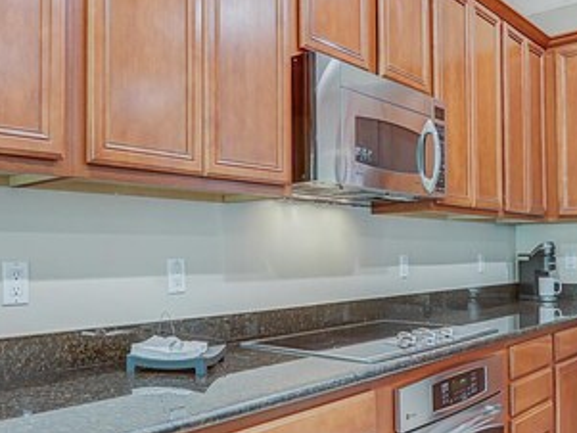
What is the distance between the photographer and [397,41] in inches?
96.0

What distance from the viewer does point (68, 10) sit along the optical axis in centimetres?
140

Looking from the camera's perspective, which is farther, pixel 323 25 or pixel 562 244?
pixel 562 244

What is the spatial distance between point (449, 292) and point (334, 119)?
169 cm

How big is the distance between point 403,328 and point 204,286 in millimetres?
882

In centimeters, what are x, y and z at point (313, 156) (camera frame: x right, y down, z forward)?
(7, -18, 192)

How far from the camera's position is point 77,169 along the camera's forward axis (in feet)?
4.66

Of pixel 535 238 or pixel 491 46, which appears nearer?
pixel 491 46

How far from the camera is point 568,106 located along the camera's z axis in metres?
3.72

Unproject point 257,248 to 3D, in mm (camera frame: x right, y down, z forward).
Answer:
(-118, 117, 2271)

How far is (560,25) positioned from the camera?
13.3ft

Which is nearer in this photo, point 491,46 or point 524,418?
point 524,418

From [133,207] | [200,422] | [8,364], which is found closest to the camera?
[200,422]

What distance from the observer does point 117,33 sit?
1489mm

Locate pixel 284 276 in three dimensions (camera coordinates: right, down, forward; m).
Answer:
(-0.02, 0.23, 2.38)

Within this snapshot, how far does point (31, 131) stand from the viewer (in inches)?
51.8

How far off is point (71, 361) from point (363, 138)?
116cm

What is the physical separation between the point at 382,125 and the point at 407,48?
46cm

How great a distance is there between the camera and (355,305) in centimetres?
270

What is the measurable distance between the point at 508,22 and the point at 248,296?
2120mm

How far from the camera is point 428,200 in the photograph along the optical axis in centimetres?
265

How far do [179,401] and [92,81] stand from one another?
0.76m

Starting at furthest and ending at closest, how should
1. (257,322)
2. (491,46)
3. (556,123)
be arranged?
(556,123), (491,46), (257,322)
